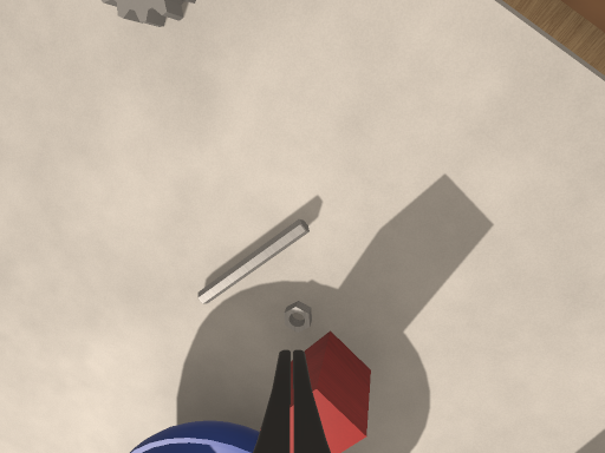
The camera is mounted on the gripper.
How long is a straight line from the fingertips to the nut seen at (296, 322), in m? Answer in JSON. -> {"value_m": 0.093}
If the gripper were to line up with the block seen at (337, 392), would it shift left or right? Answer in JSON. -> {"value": "right"}
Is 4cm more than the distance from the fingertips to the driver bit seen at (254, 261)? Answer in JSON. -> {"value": false}
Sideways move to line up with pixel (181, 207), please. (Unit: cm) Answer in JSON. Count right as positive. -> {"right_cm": -5.6}
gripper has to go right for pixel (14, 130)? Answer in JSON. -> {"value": false}
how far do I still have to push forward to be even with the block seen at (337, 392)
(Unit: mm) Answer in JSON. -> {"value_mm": 50}
